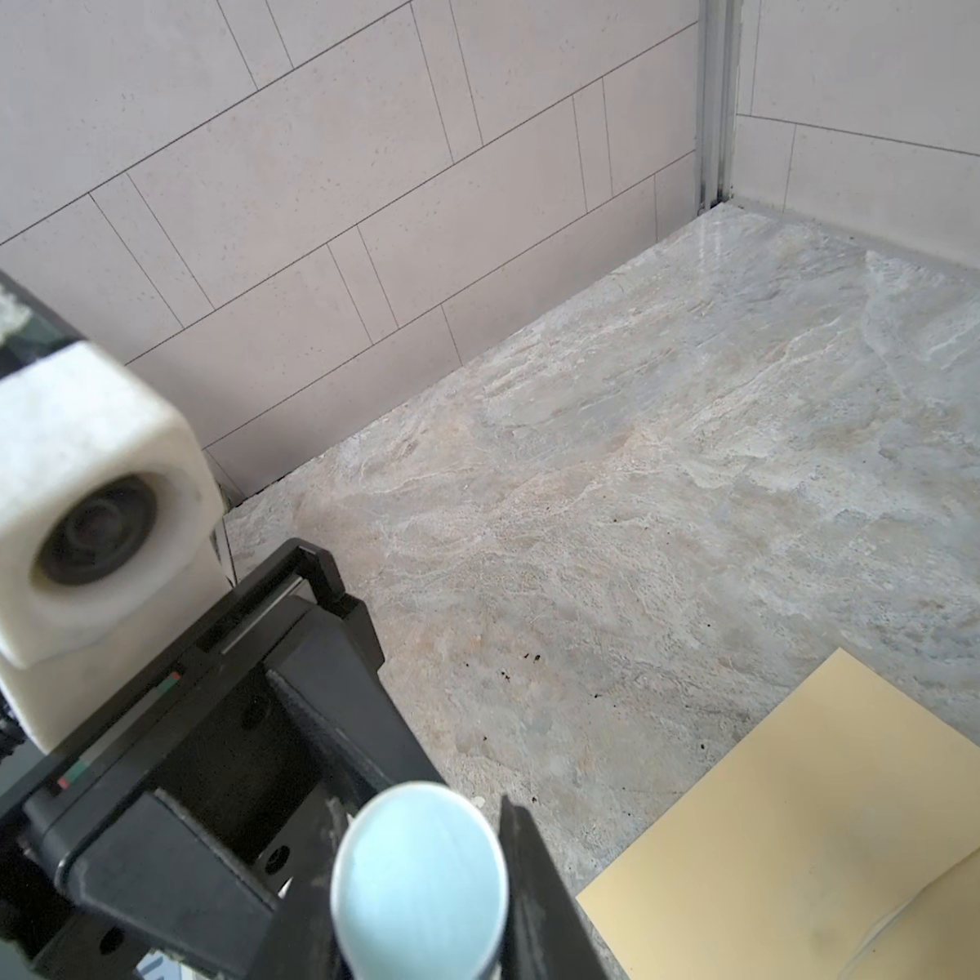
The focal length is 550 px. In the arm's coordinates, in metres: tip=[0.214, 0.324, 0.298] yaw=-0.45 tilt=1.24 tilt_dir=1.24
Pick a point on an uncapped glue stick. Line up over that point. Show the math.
Uncapped glue stick: pixel (419, 883)
Where the gripper would land: below the image
Gap right in the image ≈ 0.007 m
Gap up in the image ≈ -0.011 m (measured parallel to the ground, though from here the point appears above the landing spot)
Image right, in the arm's axes = (cos(yaw), sin(yaw)) = (cos(-0.45), sin(-0.45)) = (0.900, -0.435)
Image up, in the arm's axes = (-sin(yaw), cos(yaw)) = (0.435, 0.900)
Move = gap right · image right + gap up · image up = 0.007 · (0.900, -0.435) + (-0.011) · (0.435, 0.900) = (0.002, -0.013) m
Target = tip + move = (0.214, 0.324) + (0.002, -0.013) = (0.216, 0.311) m
Distance to move = √(0.002² + (-0.013)²) = 0.013 m
Lined up before the move (within 0.02 m)? 0.013 < 0.02, so yes
